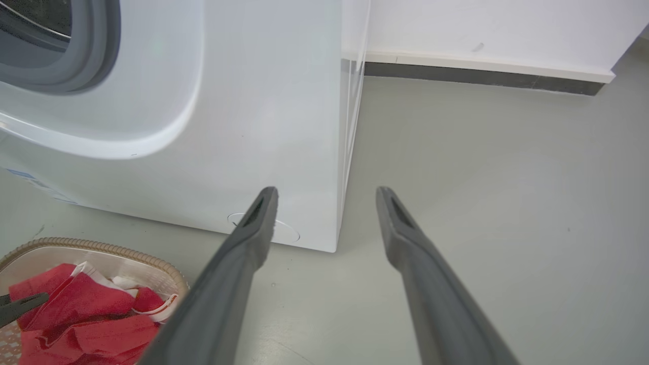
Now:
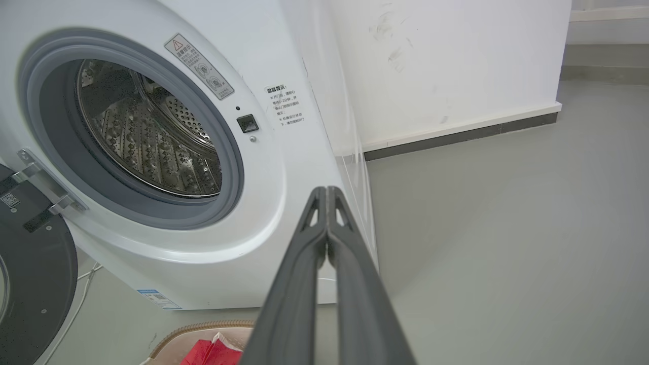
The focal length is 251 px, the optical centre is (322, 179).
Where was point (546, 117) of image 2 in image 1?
[589, 86]
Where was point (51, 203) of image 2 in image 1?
out of view
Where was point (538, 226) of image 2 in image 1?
[541, 212]
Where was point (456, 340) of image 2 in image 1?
[409, 321]
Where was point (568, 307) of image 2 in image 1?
[546, 316]
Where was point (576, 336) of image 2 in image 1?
[545, 350]
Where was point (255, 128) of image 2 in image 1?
out of view
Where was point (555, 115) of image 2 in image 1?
[600, 87]
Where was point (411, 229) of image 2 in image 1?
[393, 174]
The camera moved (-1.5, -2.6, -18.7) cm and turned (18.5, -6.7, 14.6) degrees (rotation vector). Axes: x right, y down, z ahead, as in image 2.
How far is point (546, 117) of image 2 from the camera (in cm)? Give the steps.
Same point in image 1: (589, 86)
Lens distortion: too large to triangulate
Estimated depth: about 83.1 cm
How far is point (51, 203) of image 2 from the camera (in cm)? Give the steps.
Same point in image 1: out of view, so can't triangulate
Estimated depth: about 43.5 cm
